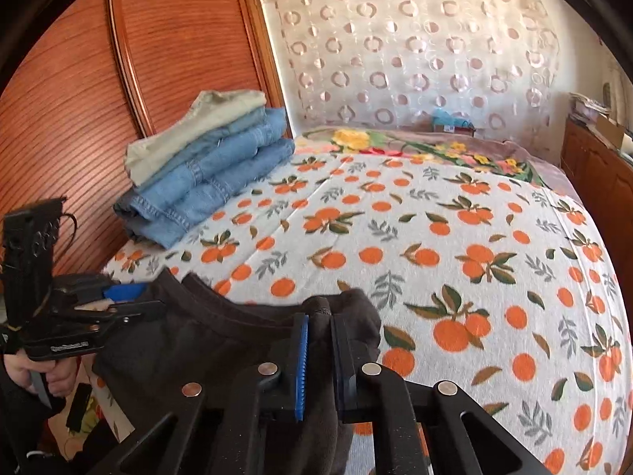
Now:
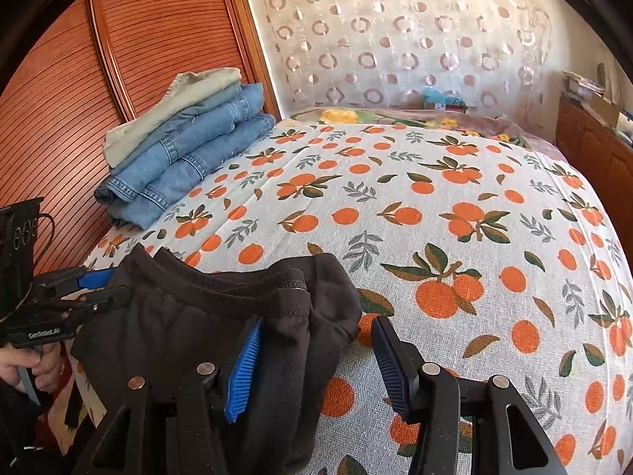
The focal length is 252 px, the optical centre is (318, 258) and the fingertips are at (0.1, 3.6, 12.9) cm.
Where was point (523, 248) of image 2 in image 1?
[527, 288]
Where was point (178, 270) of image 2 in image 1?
[211, 299]
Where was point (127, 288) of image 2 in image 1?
[163, 303]
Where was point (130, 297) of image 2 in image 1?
[163, 314]
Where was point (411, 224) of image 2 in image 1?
[430, 265]
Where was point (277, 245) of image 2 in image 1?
[308, 280]
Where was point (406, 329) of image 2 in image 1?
[425, 361]
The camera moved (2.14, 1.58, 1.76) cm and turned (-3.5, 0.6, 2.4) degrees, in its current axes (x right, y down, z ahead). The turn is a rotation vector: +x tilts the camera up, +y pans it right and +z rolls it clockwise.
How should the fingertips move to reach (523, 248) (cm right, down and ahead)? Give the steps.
In image 1: (527, 288)
Lens distortion: too large to triangulate
Depth by eye ≈ 13.9 cm
Right of the camera ≈ 15.1 cm
Down from the camera ≈ -0.7 cm
Offset = (right, down, depth) - fingertips = (15.1, -0.7, 13.9) - (0.1, 3.6, 12.9) = (15.0, -4.3, 1.0) cm
Between the fingers? no
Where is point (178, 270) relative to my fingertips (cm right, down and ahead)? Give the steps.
In image 1: (211, 299)
Lens distortion: too large to triangulate
Depth by eye ≈ 16.7 cm
Right of the camera ≈ -10.5 cm
Down from the camera ≈ 0.9 cm
Offset = (right, down, depth) - fingertips = (-10.5, 0.9, 16.7) - (0.1, 3.6, 12.9) = (-10.6, -2.7, 3.8) cm
Between the fingers? no
